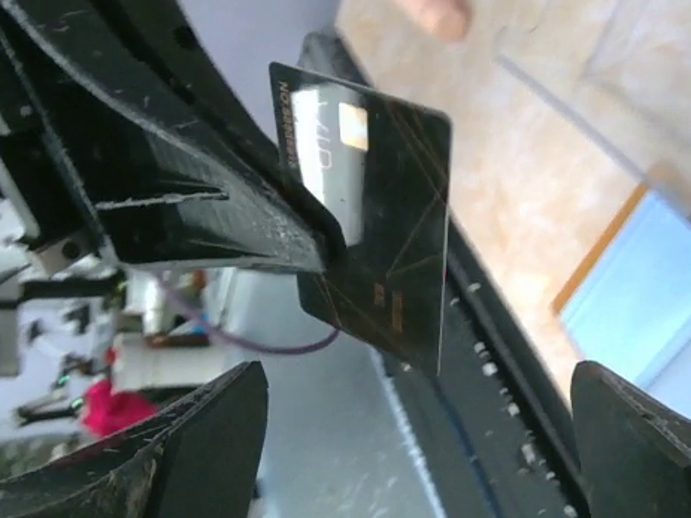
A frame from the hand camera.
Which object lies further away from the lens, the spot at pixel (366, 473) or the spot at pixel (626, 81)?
The spot at pixel (366, 473) sits farther back.

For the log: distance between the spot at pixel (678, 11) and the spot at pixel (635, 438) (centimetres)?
About 27.2 centimeters, straight-line.

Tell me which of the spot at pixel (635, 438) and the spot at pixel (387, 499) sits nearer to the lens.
Closer: the spot at pixel (635, 438)

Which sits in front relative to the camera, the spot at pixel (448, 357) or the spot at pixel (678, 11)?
the spot at pixel (678, 11)

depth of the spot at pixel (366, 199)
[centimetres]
17.3 centimeters or so.

